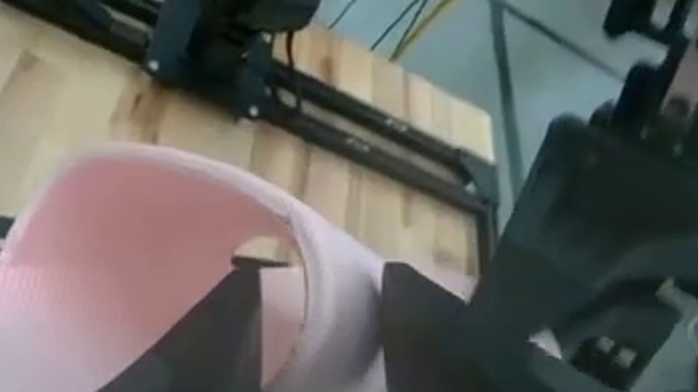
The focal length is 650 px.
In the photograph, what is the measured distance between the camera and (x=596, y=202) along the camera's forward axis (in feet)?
0.703

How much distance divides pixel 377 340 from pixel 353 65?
644 millimetres

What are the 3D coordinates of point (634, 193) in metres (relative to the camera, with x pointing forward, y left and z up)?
(0.211, -0.086, 0.001)

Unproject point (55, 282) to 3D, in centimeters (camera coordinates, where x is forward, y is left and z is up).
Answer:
(14.3, 6.7, -2.0)

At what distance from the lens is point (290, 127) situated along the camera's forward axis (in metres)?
0.632

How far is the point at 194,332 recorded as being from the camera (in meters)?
0.077

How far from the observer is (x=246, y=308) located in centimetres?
8.7

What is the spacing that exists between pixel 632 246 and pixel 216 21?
433 mm

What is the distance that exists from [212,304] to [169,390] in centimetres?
2.4

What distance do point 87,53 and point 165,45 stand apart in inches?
2.72

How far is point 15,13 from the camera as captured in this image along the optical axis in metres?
0.515

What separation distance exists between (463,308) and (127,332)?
0.291 ft

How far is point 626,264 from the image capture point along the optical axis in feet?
0.694

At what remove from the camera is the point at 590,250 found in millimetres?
213

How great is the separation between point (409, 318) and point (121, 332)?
8.3cm

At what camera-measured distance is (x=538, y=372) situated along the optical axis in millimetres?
73

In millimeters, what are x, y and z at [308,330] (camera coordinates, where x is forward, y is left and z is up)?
(101, 6, -21)

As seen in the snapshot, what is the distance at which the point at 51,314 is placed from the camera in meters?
0.142
